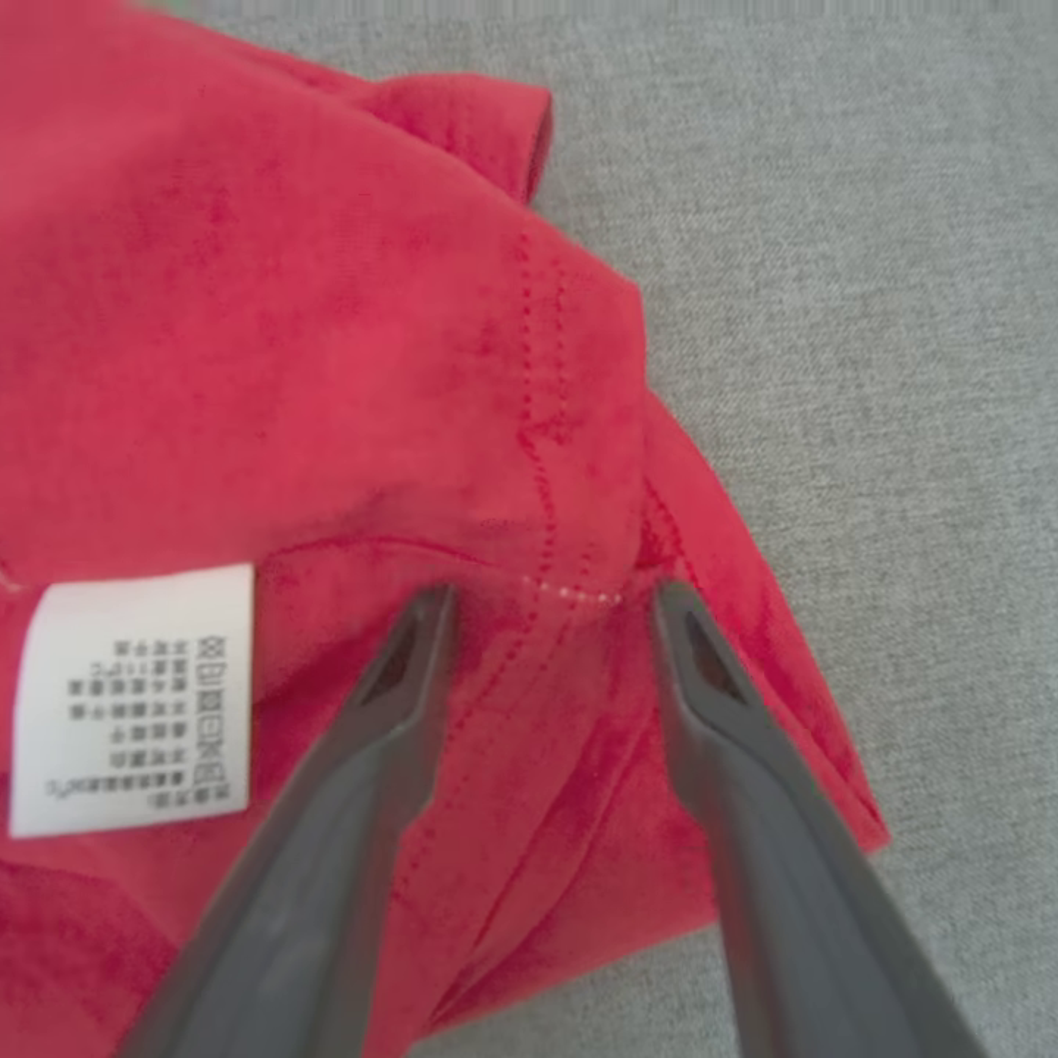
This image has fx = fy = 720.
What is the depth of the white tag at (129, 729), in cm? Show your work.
Actual span ~ 3.3 cm
Edges: (128, 828), (133, 581)
Span in the image = sqrt((133 - 128)**2 + (828 - 581)**2) = 247 px
Distance from the camera = focal length * actual span / span in the image = 720 * 3.3 / 247 = 9.6 cm
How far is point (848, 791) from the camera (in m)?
0.121
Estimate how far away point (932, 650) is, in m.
0.127
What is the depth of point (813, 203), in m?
0.132
